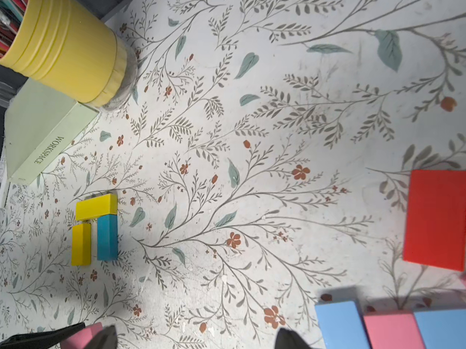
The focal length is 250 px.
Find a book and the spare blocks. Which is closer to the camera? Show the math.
Book: pixel (38, 137), depth ≈ 47.4 cm
Spare blocks: pixel (436, 219), depth ≈ 16.4 cm
Depths: 16.4 < 47.4
Closer to the camera: spare blocks
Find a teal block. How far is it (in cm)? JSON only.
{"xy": [107, 238], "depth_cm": 35.8}
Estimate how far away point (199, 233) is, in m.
0.29
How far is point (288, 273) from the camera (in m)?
0.23
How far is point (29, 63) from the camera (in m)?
0.30
